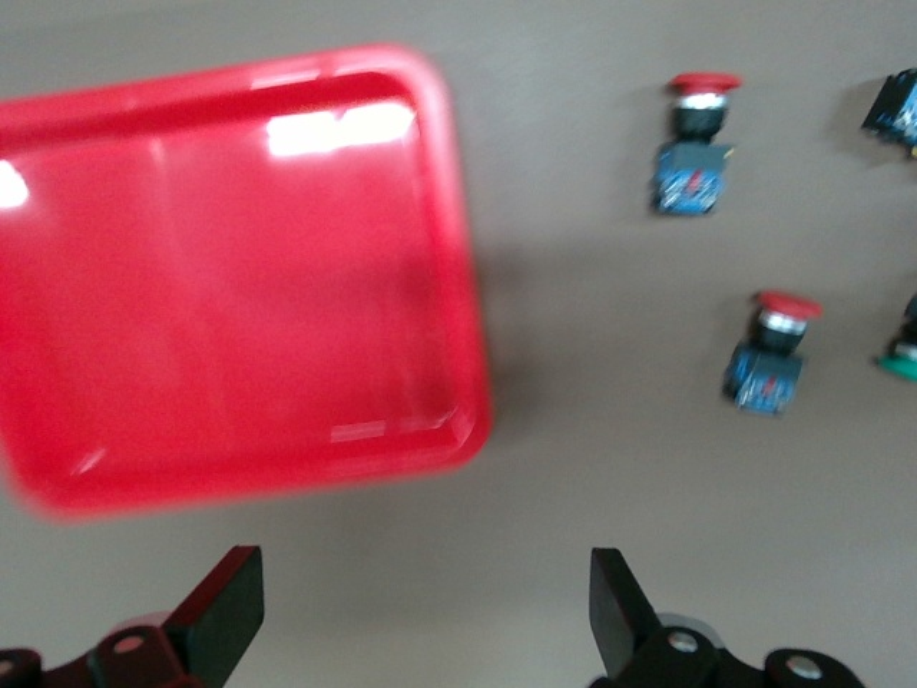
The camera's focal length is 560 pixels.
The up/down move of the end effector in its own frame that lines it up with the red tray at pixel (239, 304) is 7.4 cm up.
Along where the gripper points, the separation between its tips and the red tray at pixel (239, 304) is 21.5 cm.
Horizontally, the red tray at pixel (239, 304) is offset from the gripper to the left.
